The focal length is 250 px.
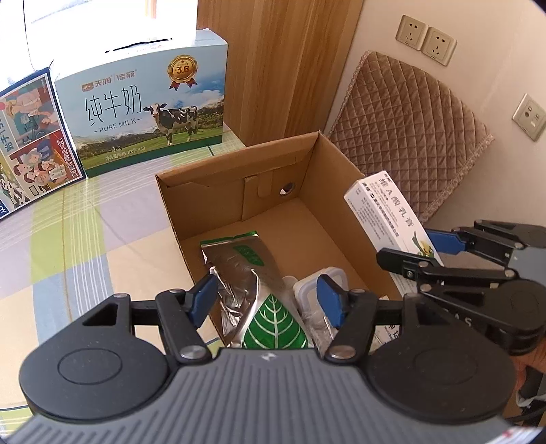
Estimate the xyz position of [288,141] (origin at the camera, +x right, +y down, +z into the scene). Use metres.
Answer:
(0.024, -0.090, 0.295)

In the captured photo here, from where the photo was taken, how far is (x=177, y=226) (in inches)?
12.20

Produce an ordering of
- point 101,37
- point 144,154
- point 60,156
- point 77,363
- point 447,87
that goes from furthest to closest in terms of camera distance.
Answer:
1. point 101,37
2. point 447,87
3. point 144,154
4. point 60,156
5. point 77,363

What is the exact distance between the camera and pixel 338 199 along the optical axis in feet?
1.08

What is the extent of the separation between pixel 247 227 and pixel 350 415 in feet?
1.09

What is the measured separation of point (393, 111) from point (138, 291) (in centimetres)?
69.7

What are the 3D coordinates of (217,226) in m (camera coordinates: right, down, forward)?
(-0.071, 0.014, 0.356)

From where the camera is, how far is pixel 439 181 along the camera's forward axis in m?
0.53

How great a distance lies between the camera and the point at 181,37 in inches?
12.99

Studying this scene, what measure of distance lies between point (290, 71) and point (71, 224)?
626 mm

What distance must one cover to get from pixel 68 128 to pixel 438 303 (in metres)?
0.48

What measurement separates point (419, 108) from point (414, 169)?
0.535 feet

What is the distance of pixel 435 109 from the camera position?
48.5 centimetres

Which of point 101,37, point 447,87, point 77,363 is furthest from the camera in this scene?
point 101,37

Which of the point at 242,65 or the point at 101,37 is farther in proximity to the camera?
the point at 101,37

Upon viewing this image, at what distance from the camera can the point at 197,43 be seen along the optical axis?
309 millimetres

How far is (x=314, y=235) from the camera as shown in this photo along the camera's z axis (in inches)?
14.84

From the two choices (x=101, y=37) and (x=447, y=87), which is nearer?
(x=447, y=87)

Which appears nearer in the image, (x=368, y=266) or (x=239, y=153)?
(x=239, y=153)

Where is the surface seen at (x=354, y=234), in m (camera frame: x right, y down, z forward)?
(0.115, 0.023, 0.327)

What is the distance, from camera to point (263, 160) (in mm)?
295

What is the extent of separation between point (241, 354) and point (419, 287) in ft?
0.42

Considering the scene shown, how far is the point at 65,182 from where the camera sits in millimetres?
352
